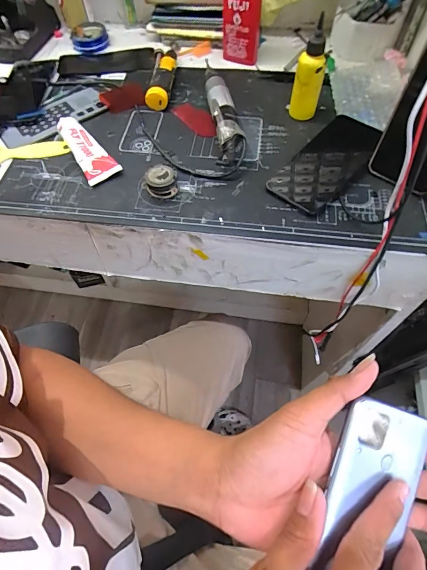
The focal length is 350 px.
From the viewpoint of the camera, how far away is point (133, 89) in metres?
0.551

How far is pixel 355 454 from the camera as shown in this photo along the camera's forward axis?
23.4 centimetres

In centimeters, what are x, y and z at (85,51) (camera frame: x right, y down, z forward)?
(-21.7, -39.2, 58.9)

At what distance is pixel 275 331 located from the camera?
1180mm

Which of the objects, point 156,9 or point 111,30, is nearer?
point 156,9

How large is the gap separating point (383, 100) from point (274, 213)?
230 mm

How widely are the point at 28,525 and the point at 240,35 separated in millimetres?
645

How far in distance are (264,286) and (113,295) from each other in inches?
32.47

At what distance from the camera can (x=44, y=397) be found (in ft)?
0.968

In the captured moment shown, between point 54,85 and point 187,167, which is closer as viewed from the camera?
point 187,167

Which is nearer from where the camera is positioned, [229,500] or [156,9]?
[229,500]

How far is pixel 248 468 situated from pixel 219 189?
0.322 m

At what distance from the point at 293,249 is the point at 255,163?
0.451ft

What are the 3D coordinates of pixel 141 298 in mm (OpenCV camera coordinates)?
(-248, 45, 1195)

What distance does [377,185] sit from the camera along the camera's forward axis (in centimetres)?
43.5

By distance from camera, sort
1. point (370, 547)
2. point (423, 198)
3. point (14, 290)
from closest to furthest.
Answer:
point (370, 547), point (423, 198), point (14, 290)

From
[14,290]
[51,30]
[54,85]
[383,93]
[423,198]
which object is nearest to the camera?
[423,198]

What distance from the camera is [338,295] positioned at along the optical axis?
474 millimetres

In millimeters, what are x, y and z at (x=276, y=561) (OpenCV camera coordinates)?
(38, 169, 213)

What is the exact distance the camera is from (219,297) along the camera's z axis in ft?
3.602

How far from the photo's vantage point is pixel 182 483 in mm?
247

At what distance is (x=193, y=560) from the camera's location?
0.426m

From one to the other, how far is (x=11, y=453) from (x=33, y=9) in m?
0.669
